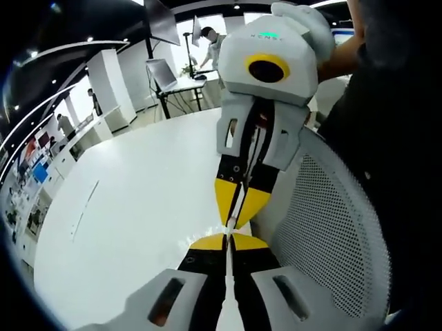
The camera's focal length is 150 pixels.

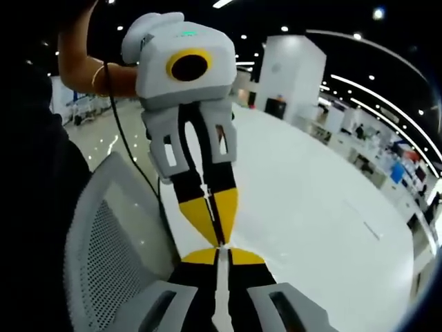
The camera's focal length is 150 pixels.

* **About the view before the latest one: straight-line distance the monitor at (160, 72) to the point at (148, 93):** 411 centimetres
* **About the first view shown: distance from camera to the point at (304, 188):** 21 centimetres
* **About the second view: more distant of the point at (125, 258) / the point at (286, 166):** the point at (286, 166)
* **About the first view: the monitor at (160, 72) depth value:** 75 centimetres
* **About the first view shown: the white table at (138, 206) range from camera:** 33 centimetres
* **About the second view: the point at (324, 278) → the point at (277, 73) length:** 283 centimetres
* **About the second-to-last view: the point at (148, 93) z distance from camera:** 386 centimetres
